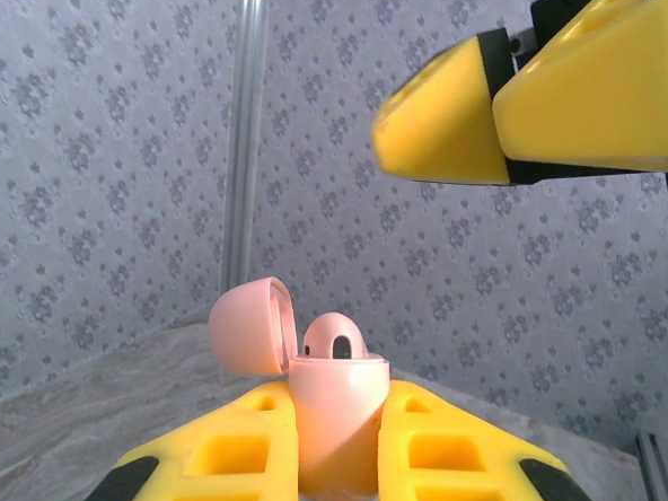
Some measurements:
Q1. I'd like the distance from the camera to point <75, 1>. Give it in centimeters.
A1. Somewhere near 52.2 centimeters.

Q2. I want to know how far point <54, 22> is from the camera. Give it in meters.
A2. Depth: 0.508 meters.

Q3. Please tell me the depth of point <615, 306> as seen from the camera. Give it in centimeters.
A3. Around 62.4 centimeters.

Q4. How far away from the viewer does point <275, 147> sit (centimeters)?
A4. 82.3 centimeters or so.

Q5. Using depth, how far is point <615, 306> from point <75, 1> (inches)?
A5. The distance is about 31.9 inches.

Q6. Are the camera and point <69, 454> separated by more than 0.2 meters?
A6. yes

